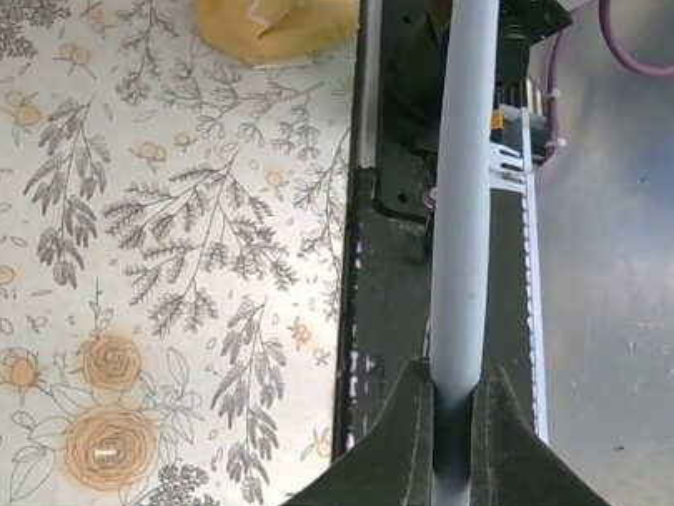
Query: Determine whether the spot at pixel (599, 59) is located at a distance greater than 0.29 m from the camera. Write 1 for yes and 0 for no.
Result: 1
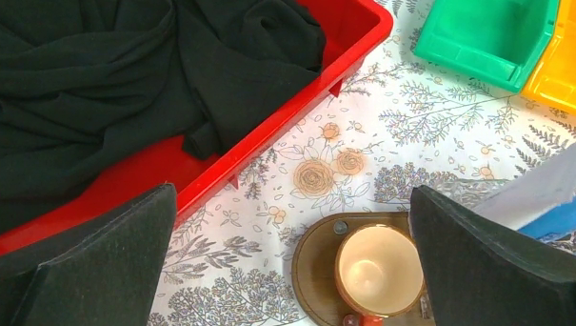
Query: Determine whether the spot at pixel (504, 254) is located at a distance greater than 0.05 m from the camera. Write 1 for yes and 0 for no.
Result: 1
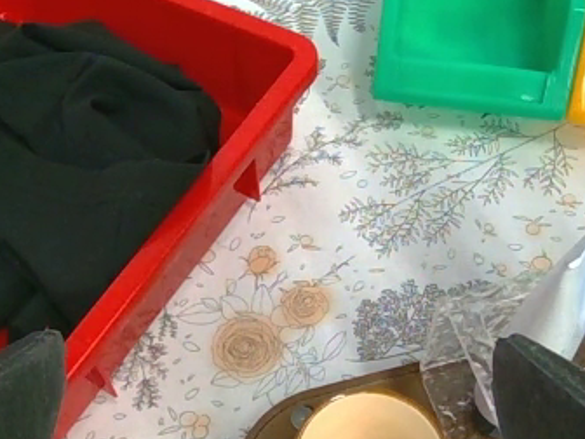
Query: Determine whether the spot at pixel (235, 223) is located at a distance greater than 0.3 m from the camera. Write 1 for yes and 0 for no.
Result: 1
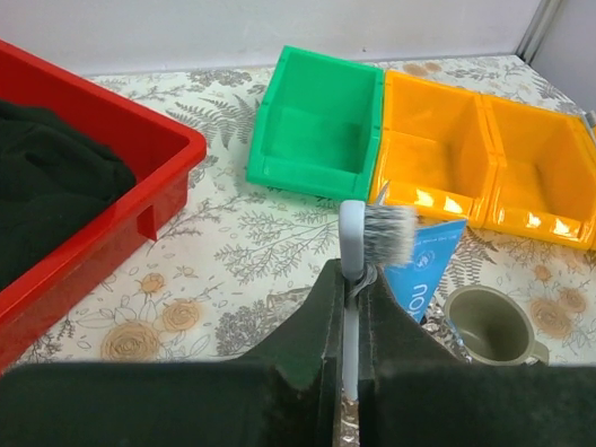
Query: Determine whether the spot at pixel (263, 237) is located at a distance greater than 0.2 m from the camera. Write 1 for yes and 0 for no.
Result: 1
